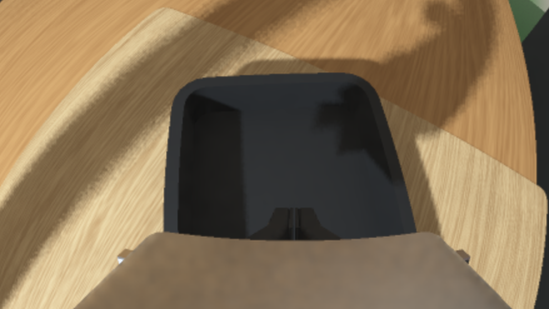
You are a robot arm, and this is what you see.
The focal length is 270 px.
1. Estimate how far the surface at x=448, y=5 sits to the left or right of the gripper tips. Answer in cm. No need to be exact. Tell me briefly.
From here, 22 cm to the right.
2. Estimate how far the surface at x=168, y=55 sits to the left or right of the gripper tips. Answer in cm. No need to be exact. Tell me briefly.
From here, 11 cm to the left.
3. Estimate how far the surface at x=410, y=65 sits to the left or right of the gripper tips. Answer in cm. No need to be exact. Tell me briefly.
From here, 11 cm to the right.
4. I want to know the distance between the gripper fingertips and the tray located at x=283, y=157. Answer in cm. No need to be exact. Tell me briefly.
About 6 cm from the tray located at x=283, y=157.
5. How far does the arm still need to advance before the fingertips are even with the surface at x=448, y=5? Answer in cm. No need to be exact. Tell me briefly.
22 cm in the pointing direction.
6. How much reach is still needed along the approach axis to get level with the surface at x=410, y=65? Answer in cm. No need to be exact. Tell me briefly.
Still 13 cm.
